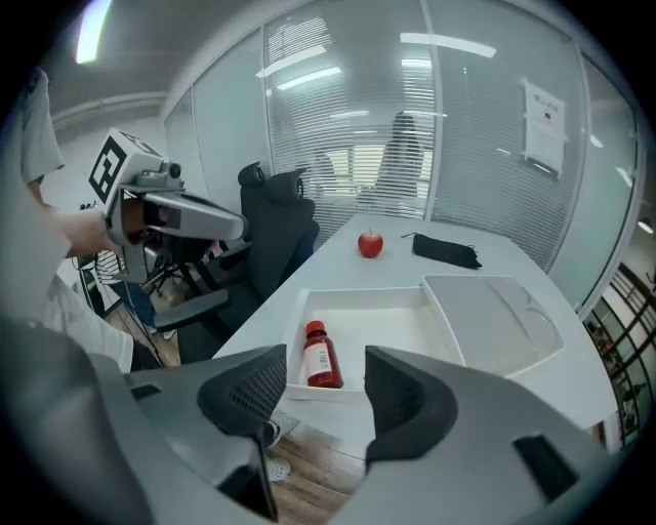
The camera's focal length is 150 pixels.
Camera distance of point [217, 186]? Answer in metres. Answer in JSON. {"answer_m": 1.246}
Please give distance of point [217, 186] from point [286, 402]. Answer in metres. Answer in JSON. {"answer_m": 1.794}
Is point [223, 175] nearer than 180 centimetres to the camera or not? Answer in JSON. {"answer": true}
